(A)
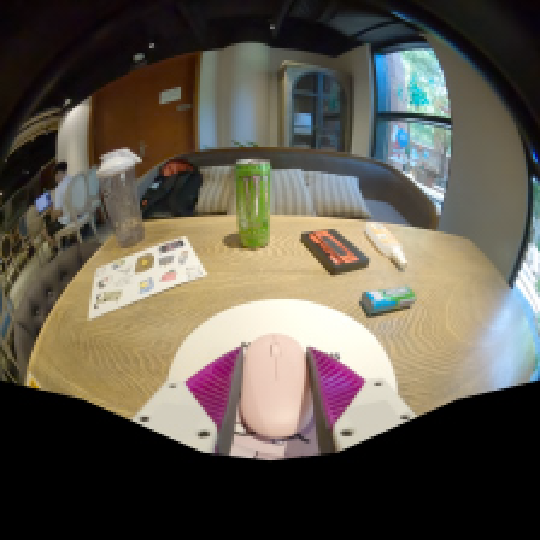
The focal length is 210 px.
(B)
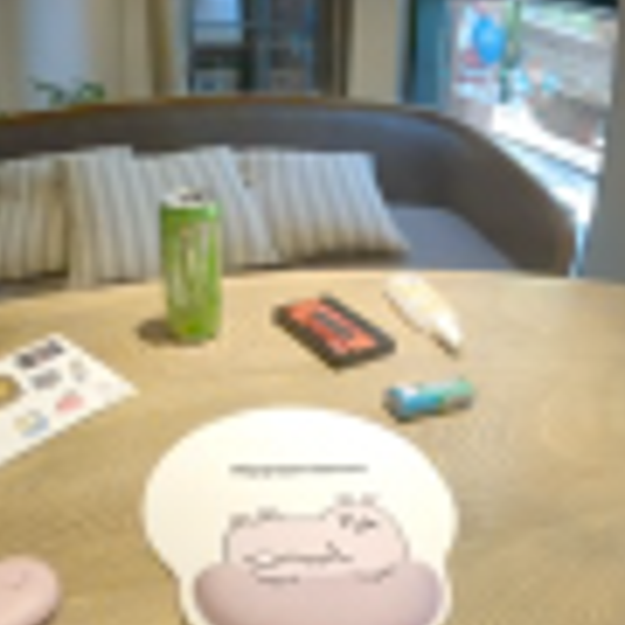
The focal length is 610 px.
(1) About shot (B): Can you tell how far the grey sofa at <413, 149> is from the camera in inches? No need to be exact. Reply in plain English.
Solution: 68 inches from the camera.
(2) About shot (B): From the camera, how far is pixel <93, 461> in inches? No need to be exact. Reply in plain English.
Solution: 17 inches.
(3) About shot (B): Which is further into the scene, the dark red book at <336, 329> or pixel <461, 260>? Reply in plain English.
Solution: Pixel <461, 260> is farther.
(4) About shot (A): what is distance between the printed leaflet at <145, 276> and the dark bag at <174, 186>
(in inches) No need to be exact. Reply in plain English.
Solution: Approximately 40 inches.
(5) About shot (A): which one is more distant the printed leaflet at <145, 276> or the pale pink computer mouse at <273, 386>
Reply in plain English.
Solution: The more distant is the printed leaflet.
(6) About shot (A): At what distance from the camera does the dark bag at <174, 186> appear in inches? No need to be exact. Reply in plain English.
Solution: Maybe 43 inches.
